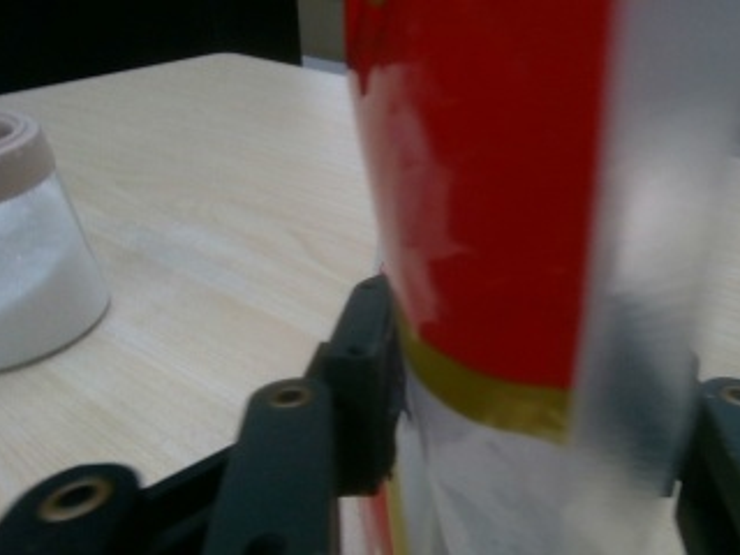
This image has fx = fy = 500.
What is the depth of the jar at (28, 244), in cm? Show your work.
Real size ≈ 10.3 cm
Opposite edges: (28, 121), (28, 361)
Size in pixels = 361 - 121 = 240 px
Distance = focal length * real size / size in pixels = 500 * 10.3 / 240 = 21.5 cm
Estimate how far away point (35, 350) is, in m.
0.22
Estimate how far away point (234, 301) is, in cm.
26.6
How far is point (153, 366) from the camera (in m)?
0.23
